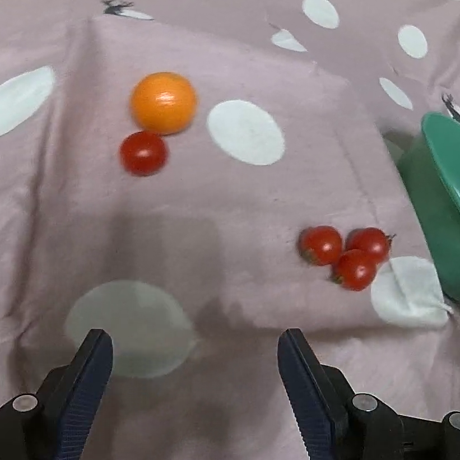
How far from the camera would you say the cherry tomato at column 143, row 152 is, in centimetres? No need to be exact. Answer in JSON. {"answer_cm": 20}
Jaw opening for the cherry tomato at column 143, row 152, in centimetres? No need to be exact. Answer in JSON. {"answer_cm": 3}
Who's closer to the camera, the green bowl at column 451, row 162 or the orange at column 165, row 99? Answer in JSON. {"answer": "orange"}
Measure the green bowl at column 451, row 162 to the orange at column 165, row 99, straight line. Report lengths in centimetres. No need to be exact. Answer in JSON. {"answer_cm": 34}
